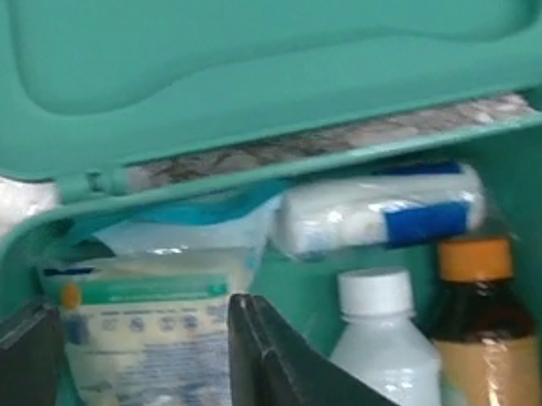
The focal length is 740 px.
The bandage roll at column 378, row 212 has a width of 1.1 inches.
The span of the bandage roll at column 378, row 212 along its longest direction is 3.5 inches.
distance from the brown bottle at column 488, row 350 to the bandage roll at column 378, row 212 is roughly 2.8 inches
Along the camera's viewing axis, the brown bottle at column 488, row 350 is 11.6 inches out.
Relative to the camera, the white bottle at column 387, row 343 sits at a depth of 11.6 inches.
